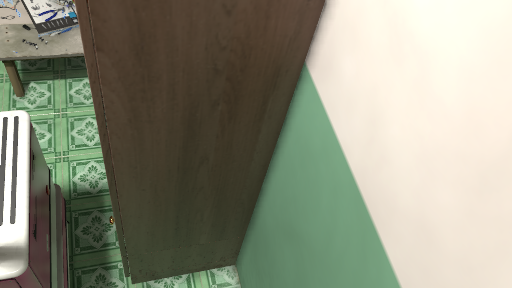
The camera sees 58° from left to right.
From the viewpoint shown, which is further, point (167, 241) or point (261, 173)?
point (167, 241)

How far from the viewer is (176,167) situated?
1.180m

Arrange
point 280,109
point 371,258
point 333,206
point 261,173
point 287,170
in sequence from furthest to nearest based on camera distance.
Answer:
point 261,173 > point 287,170 > point 280,109 > point 333,206 > point 371,258

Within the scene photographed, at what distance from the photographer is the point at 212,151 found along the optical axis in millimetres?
1161

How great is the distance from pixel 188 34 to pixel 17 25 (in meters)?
1.595

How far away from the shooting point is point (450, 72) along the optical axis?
55.7 centimetres

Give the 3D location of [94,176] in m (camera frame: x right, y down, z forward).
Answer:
(-0.705, 0.142, 2.021)

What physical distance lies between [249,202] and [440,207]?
89.3 centimetres

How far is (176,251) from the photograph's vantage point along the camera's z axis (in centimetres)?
162.5

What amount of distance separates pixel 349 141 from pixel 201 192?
1.996 ft

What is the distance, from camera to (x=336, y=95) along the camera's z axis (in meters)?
0.853

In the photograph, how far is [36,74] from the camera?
7.528 ft

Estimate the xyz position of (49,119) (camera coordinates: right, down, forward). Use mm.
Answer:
(-960, -114, 2154)

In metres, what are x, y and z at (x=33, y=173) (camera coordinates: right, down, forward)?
(-0.615, 0.082, 1.280)

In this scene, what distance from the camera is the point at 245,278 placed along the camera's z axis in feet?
5.737

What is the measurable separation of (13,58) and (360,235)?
1.749 metres

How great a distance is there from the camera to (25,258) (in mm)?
1092

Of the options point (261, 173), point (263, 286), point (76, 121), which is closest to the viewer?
point (261, 173)

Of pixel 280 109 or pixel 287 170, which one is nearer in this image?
pixel 280 109

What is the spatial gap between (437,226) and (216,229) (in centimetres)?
103.0

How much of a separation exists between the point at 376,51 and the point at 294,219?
557 mm

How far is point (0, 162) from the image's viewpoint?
122.1cm

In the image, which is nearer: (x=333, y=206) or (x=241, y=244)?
(x=333, y=206)
